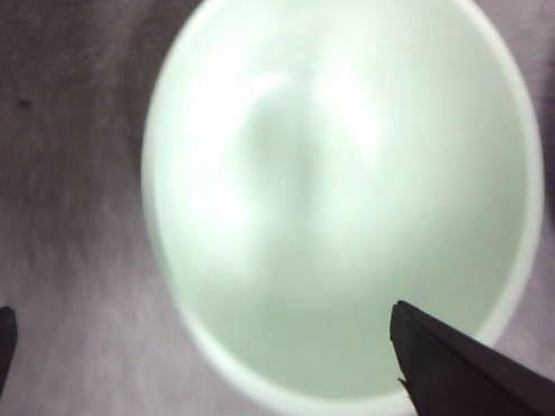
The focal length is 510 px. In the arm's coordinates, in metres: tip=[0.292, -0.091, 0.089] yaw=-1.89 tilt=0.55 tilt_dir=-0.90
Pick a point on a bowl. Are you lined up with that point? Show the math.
Bowl: pixel (343, 157)
Spot straight below the gripper: (150, 293)
Gap right in the picture ≈ 0.081 m
Gap up in the picture ≈ 0.053 m
Picture right, in the arm's axes = (cos(yaw), sin(yaw)) = (cos(-1.89), sin(-1.89)) = (-0.314, -0.949)
Picture up, in the arm's axes = (-sin(yaw), cos(yaw)) = (0.949, -0.314)
Move = gap right × picture right + gap up × picture up = 0.081 × (-0.314, -0.949) + 0.053 × (0.949, -0.314) = (0.025, -0.094) m
Goal = tip + move = (0.292, -0.091) + (0.025, -0.094) = (0.317, -0.185) m
Length of the move = √(0.025² + (-0.094)²) = 0.097 m
Lined up (within 0.02 m)? 0.097 ≥ 0.02, so no
